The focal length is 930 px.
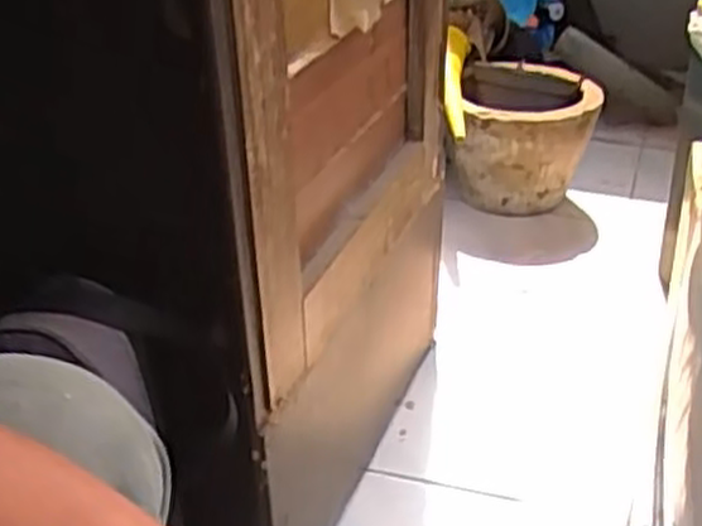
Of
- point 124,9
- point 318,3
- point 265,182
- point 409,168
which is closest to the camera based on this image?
point 124,9

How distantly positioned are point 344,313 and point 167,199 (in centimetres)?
21.8

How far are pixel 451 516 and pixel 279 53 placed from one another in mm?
457

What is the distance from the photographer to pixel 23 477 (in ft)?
1.02

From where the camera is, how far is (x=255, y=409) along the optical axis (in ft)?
1.99

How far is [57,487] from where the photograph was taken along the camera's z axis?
1.029 ft

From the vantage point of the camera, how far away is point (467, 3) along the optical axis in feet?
4.60

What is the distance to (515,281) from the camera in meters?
1.21

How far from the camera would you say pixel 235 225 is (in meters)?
0.55

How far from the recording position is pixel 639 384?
98.1 centimetres

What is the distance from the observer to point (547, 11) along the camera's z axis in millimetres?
1750

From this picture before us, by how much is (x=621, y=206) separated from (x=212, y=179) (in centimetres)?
99.3

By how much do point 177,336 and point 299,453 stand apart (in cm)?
17.7

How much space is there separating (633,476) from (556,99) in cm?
68.7

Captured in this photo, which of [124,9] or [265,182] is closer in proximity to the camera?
[124,9]

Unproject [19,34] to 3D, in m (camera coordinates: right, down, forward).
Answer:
(-0.174, -0.118, 0.543)

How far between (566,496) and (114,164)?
0.50 metres

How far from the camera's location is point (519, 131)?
129.2 cm

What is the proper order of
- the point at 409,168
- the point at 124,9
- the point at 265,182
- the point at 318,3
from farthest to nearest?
the point at 409,168 > the point at 318,3 > the point at 265,182 > the point at 124,9

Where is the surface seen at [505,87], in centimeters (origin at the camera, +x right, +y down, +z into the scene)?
(22.7, -24.8, 137.1)

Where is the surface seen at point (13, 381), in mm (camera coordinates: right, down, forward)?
(-137, 51, 398)

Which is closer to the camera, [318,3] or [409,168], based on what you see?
[318,3]
